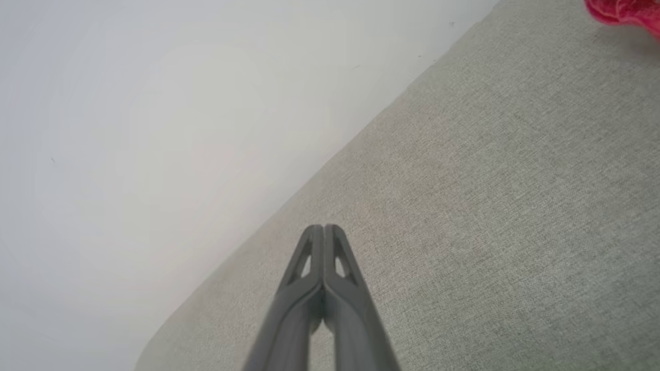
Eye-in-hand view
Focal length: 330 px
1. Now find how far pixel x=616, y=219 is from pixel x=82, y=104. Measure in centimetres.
Roughly 65.5cm
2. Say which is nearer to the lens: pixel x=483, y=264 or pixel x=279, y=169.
Pixel x=483, y=264
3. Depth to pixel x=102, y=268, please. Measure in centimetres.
Roughly 66.7cm
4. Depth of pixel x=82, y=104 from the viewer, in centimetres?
Roughly 51.0cm
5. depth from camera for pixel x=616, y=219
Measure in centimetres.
Roughly 15.0cm
